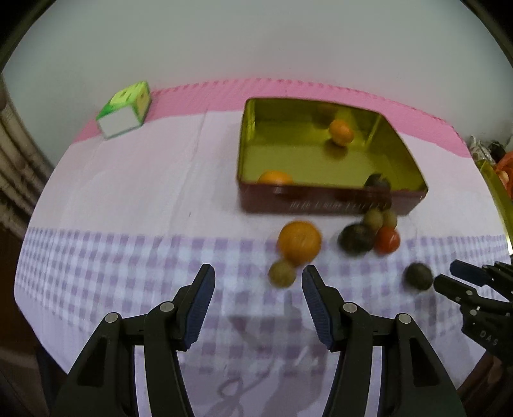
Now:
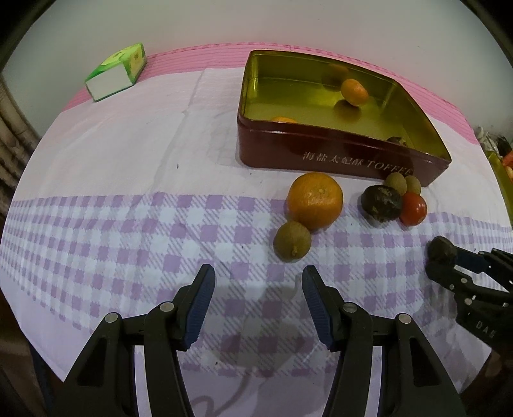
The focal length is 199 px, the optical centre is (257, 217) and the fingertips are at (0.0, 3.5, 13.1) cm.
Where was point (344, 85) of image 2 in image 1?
[332, 126]
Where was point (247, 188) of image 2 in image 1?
[246, 233]
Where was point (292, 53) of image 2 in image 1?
[285, 98]
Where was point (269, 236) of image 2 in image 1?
[264, 269]
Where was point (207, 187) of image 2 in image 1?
[214, 232]
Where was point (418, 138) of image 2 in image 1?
[401, 166]
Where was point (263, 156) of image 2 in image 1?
[258, 205]
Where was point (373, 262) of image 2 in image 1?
[350, 287]
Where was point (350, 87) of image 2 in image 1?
[337, 128]
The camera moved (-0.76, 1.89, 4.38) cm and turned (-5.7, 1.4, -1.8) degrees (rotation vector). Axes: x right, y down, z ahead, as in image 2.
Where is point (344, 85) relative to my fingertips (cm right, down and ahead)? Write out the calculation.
Match in image 1: (332, 126)
Lens distortion: too large to triangulate
Depth: about 20.2 cm
Right of the camera: about 11.6 cm
Down from the camera: about -17.6 cm
Offset = (right, down, depth) - fingertips = (11.6, -17.6, 20.2) - (0.0, 3.5, 13.1) = (11.6, -21.1, 7.1) cm
Between the fingers? no
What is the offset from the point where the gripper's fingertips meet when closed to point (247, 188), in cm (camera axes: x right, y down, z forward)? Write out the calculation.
Match in image 1: (246, 233)
Lens distortion: small
With the camera's turn undone = (246, 233) rotated by (5.7, -1.4, 1.8) degrees = (241, 213)
Disparity in y = 213 - 188 = 25 px
Pixels from centre = 213 - 217 = -4 px
Depth = (focal length * move down - pixels from centre * move ahead) / disparity = (199 * 1.89 - (-4) * 4.38) / 25 = (376.11 - (-17.52)) / 25 = 393.63 / 25 = 15.7 cm
Right of the camera = (x - centre x) * depth / focal length = (247 - 257) * 15.7 / 199 = -0.8 cm
Down from the camera = (y - centre y) * depth / focal length = (188 - 217) * 15.7 / 199 = -2.3 cm
Offset = (right, down, depth) - fingertips = (-0.8, -2.3, 15.7) - (0.0, 3.5, 13.1) = (-0.8, -5.8, 2.6) cm
Between the fingers? no
